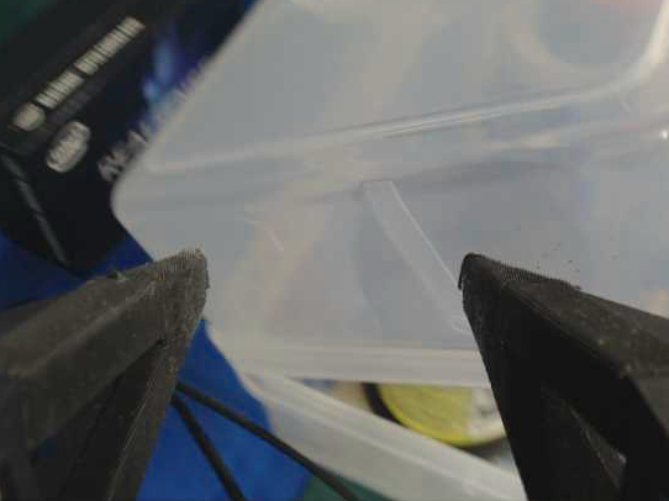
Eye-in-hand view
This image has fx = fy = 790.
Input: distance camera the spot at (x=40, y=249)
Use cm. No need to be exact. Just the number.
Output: 36
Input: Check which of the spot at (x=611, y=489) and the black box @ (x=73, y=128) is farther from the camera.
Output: black box @ (x=73, y=128)
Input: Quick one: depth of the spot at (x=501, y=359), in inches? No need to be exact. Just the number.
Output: 6
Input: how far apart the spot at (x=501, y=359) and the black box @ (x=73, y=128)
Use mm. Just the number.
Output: 213
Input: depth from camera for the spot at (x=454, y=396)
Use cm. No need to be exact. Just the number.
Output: 28
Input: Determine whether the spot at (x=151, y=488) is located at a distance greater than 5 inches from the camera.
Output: Yes
